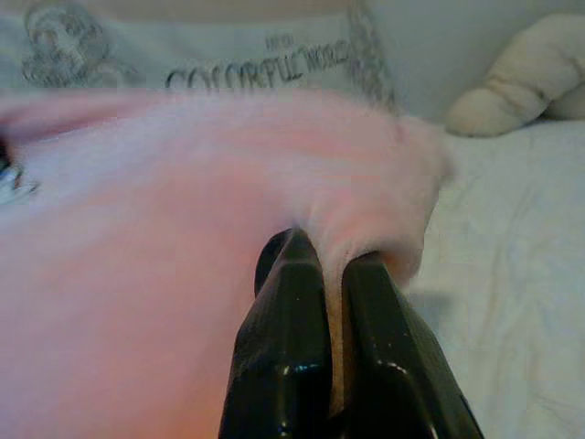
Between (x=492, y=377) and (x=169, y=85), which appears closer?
(x=492, y=377)

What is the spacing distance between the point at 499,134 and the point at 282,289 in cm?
111.8

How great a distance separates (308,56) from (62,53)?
606 millimetres

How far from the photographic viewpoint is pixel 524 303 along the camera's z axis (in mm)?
439

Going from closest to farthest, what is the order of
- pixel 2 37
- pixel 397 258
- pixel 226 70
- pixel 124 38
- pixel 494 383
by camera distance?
pixel 397 258, pixel 494 383, pixel 2 37, pixel 124 38, pixel 226 70

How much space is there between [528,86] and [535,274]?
2.396 feet

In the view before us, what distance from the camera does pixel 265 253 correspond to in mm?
88

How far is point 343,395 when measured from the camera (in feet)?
0.22

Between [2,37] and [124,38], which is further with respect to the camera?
[124,38]

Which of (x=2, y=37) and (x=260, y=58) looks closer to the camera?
(x=2, y=37)

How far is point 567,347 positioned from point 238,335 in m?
0.43

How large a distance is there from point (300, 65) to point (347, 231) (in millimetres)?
913

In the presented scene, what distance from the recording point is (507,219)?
2.019ft

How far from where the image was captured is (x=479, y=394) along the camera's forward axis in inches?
13.57

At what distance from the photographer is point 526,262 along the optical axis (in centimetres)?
50.5

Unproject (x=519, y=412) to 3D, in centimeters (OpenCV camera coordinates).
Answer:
(19.7, 16.9, 32.4)

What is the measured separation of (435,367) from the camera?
0.06m

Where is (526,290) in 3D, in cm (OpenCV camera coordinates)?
(28.7, 8.9, 45.7)

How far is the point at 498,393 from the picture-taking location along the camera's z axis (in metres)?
0.34

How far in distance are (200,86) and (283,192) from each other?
612 millimetres

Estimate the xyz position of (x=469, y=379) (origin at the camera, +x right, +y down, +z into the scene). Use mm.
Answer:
(171, 157, 361)

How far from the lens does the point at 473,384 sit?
0.35 m

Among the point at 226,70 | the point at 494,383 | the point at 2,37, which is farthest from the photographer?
the point at 226,70
